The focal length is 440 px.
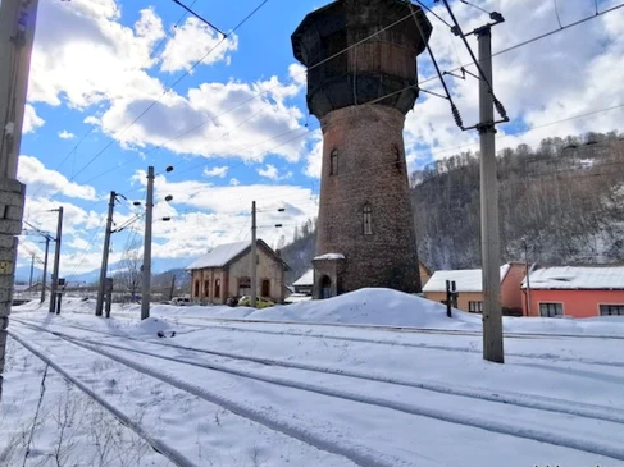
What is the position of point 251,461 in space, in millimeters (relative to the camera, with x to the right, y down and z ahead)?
(-534, 2004, 3922)

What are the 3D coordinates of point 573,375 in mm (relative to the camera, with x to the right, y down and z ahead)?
(3940, 2140, 6910)

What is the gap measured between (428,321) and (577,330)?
5.35m

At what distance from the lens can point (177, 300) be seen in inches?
1859

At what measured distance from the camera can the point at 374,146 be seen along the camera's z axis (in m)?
26.2

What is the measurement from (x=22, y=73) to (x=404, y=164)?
25119 millimetres

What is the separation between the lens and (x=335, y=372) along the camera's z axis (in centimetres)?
776

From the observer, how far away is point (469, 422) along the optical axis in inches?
192

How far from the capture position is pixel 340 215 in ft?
87.4

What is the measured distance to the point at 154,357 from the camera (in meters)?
10.1

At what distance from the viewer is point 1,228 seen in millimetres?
3421

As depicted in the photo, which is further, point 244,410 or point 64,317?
point 64,317

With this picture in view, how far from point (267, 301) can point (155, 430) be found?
108 ft

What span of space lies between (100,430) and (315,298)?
22320 mm

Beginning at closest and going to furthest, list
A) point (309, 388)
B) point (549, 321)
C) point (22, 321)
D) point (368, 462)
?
point (368, 462)
point (309, 388)
point (549, 321)
point (22, 321)

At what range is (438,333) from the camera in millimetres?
13686

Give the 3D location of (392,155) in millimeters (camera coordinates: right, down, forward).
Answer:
(4849, -4741, 26635)

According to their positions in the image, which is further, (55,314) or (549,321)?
(55,314)

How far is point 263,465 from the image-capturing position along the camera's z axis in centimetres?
384

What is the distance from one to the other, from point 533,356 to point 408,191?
61.9 ft

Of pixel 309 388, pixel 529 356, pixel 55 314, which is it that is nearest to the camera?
pixel 309 388

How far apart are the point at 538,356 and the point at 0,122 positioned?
369 inches

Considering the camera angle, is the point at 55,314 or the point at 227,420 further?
the point at 55,314
